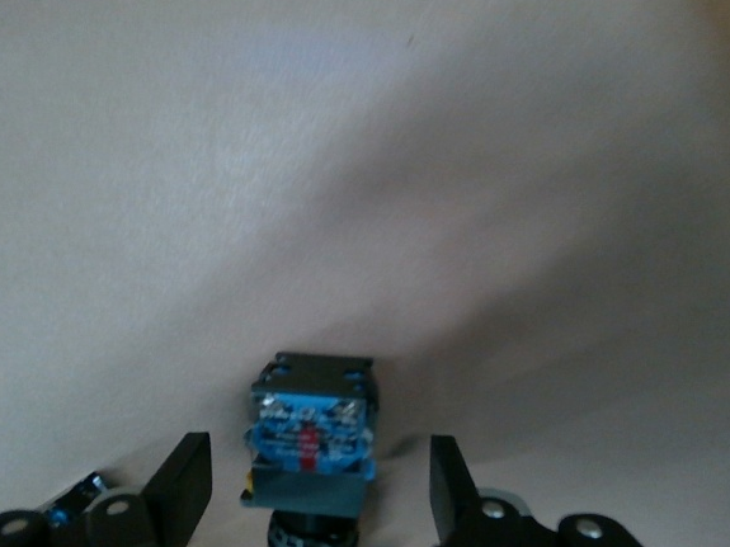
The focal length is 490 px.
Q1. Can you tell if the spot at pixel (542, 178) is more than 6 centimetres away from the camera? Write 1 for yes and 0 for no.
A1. 1

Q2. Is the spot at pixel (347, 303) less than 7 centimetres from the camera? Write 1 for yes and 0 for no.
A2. 0

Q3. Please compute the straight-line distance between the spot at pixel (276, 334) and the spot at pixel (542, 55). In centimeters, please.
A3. ~11.3 centimetres

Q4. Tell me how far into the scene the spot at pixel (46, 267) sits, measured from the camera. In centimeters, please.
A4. ~16.2 centimetres

